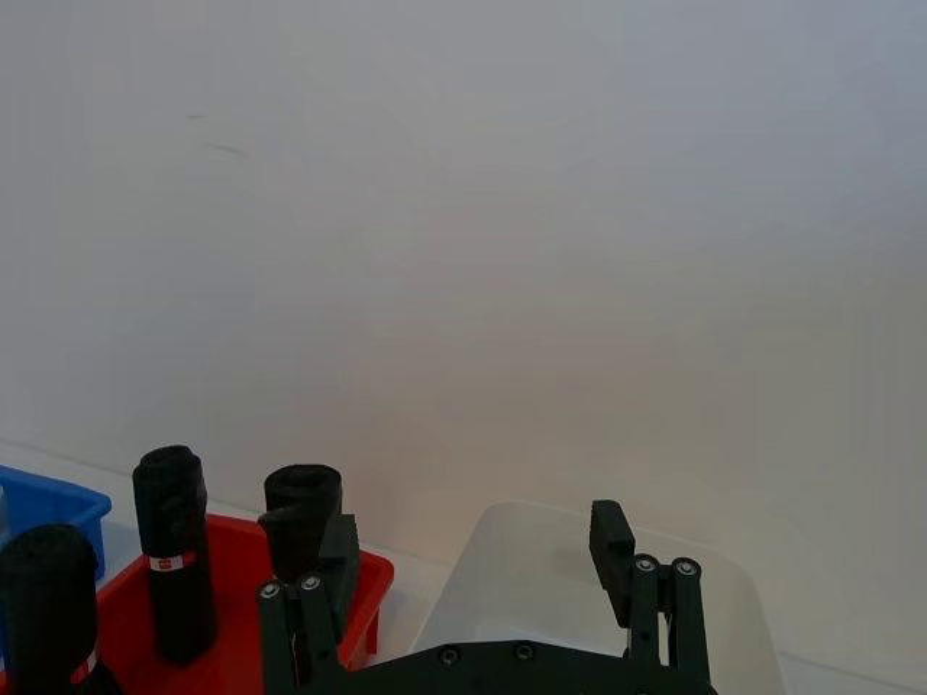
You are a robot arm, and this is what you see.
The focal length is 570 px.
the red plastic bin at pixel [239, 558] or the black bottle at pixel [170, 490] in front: The black bottle.
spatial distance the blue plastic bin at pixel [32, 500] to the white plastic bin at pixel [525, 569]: 41cm.
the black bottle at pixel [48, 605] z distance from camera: 27cm.
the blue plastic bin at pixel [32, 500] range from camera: 47cm.
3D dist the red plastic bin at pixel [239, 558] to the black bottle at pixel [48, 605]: 19cm.
